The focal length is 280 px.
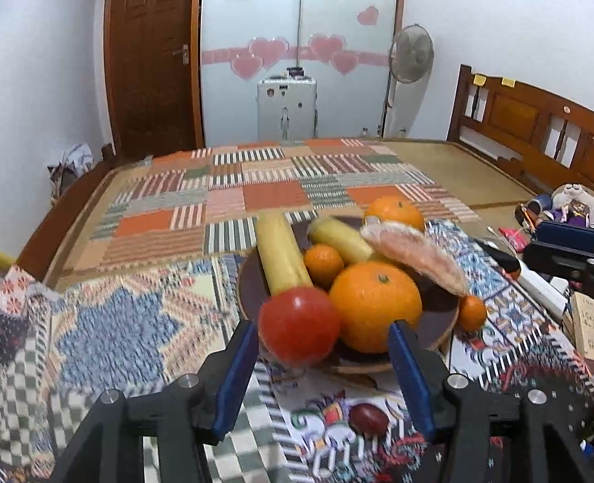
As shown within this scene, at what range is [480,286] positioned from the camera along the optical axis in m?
0.256

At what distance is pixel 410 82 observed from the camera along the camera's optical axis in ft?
5.186

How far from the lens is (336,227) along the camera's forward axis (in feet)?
0.886

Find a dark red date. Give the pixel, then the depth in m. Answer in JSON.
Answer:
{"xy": [369, 418], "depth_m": 0.146}

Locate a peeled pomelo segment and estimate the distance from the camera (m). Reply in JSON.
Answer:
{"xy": [416, 252], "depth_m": 0.213}

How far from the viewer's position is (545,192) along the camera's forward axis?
0.927 metres

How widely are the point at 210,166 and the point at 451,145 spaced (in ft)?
4.384

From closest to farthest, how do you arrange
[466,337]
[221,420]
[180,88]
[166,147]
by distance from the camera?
[221,420]
[466,337]
[180,88]
[166,147]

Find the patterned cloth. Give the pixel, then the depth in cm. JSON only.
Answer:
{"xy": [116, 339], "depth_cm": 21.1}

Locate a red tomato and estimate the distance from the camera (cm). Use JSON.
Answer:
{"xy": [299, 326], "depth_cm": 14.8}

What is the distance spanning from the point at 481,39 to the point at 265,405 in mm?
1861

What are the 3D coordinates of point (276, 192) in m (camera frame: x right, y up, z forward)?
(-0.063, 0.149, 0.847)

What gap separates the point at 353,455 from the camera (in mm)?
136

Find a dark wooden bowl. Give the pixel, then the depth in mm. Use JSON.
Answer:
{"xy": [439, 326], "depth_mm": 192}

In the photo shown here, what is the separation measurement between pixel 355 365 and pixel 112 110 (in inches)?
113.55

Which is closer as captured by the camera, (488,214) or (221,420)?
(221,420)

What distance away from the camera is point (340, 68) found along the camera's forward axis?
1835 millimetres

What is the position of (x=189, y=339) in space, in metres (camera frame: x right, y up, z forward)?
(-0.092, -0.081, 0.217)

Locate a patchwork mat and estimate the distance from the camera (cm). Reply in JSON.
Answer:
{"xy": [255, 196], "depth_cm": 82.1}

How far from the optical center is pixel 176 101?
218.9 cm

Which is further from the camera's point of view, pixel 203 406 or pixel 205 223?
pixel 205 223

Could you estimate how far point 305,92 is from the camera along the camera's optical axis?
61.00 inches

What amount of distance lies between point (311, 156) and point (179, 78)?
72.97 inches
